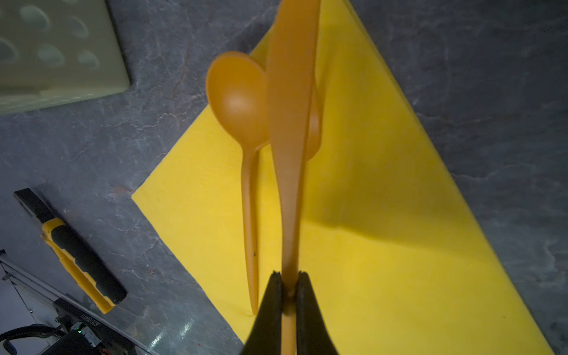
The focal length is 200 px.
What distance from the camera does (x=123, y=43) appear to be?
0.421 feet

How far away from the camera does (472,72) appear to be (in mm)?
75

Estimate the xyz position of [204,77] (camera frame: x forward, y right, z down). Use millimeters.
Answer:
(115, -48, -50)

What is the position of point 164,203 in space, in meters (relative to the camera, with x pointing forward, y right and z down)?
(0.162, -0.100, 0.025)

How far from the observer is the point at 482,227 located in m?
0.090

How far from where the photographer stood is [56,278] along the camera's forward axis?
33.2 centimetres

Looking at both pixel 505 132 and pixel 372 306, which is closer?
pixel 505 132

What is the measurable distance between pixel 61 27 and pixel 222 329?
243 mm

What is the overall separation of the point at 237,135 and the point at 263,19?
5.4cm

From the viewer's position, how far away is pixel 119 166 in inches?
6.74

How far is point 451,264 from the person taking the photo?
0.099 metres

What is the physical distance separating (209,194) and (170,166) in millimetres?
36

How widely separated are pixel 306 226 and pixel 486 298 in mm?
94

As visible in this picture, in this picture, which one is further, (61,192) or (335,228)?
(61,192)

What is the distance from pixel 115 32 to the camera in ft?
0.419

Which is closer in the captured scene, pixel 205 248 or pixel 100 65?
pixel 100 65

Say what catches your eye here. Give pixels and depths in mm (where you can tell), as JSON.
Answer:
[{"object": "orange spoon", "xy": [237, 98], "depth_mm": 96}, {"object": "orange knife", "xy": [290, 123]}]

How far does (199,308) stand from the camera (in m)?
0.200
